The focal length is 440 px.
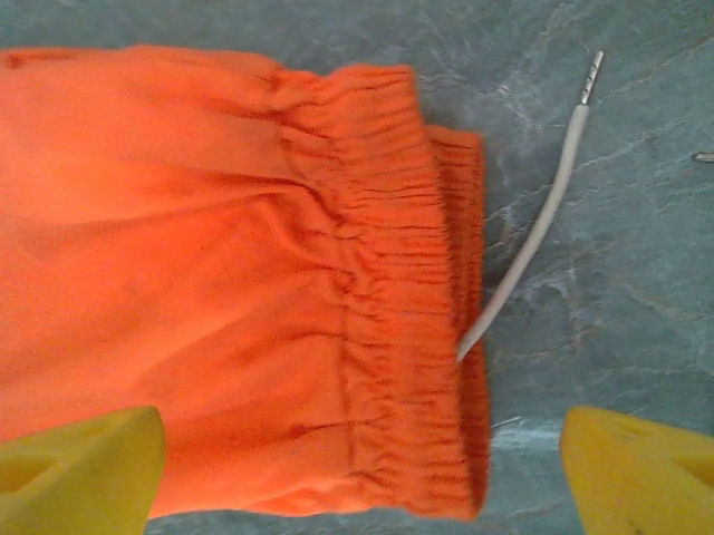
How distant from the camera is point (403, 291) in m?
0.145

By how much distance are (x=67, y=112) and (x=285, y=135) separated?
8.2 centimetres

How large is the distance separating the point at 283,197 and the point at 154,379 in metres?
0.096

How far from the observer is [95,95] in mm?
150

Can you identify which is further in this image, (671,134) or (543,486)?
(543,486)

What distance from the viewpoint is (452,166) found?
150 millimetres

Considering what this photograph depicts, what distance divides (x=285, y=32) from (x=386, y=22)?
0.044 metres

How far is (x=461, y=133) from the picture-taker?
0.153 meters

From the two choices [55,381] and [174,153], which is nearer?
[174,153]

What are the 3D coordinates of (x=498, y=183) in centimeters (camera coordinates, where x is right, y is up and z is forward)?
(5.1, 3.0, 16.3)

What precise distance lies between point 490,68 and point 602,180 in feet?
0.184

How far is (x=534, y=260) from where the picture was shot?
16.4 cm

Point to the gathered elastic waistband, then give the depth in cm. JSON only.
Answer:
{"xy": [391, 336], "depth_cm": 15.0}

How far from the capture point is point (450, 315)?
0.463 ft

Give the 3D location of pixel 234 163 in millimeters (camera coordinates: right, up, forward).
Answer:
(-43, 34, 147)

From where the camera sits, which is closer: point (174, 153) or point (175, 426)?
point (174, 153)

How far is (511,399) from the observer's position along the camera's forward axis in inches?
6.98

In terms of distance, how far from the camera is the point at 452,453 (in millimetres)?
144

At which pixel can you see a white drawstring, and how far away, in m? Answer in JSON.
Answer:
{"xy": [542, 225], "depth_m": 0.160}
